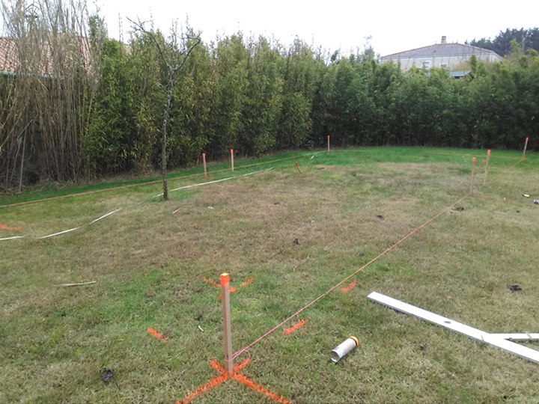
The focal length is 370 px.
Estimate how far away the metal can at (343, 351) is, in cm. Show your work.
Edges: (330, 359), (357, 338)
Physical span ≈ 17.3 cm
Span in the image = √((357 − 330)² + (359 − 338)²) = 34 px
Depth = focal length × physical span ÷ span in the image = 370 × 17.3 ÷ 34 = 188.3 cm
